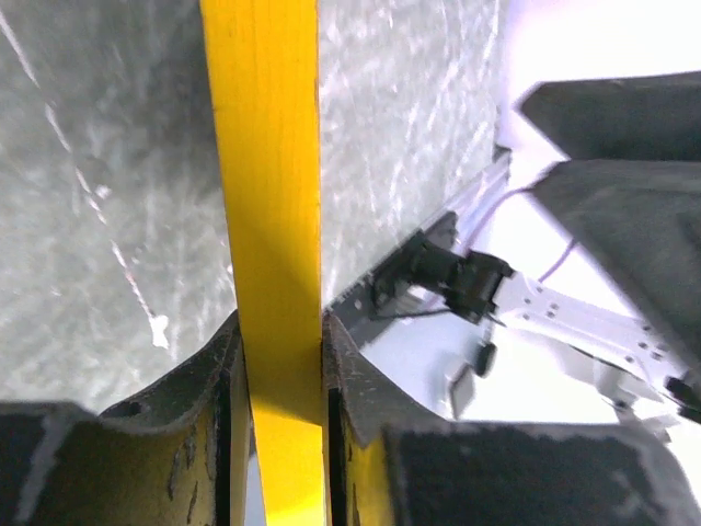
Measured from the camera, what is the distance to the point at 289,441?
13.5cm

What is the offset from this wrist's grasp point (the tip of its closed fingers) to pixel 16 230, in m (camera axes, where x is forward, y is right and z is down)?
(0.127, -0.188, -0.039)

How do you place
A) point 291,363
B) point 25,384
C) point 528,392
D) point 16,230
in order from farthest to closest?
point 528,392 → point 25,384 → point 16,230 → point 291,363

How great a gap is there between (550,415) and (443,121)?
837 millimetres

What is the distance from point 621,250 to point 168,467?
0.407 ft

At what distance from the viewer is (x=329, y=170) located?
485 mm

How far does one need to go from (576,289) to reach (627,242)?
2.738 ft

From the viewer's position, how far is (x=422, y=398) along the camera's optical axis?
94.9 centimetres

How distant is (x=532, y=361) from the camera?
1.107 m

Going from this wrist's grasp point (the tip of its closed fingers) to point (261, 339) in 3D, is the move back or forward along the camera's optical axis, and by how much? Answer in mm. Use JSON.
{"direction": "back", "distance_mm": 31}

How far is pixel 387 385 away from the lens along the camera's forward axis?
0.090m

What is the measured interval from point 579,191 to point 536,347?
3.372 ft

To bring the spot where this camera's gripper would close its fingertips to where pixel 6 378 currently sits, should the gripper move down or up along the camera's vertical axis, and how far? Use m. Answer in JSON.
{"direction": "down", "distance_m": 0.060}

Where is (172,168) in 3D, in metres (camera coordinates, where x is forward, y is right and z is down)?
(0.345, -0.134, -0.071)

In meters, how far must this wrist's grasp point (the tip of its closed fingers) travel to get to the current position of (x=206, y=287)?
0.286

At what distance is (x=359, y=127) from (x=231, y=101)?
16.83 inches

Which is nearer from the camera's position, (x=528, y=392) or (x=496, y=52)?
(x=496, y=52)

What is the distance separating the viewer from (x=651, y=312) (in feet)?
0.454

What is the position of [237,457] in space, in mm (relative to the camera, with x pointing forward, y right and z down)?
(101, -25, 42)

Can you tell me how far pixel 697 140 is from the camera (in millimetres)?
174

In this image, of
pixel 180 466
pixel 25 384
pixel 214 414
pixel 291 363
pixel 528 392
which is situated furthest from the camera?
pixel 528 392

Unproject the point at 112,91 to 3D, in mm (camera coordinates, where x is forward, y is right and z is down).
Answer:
(292, -154, -111)

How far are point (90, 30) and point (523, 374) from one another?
1116 millimetres

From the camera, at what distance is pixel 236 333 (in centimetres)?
11.8

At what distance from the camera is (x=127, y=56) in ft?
0.957

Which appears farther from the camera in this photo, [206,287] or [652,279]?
[206,287]

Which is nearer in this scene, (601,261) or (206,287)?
(601,261)
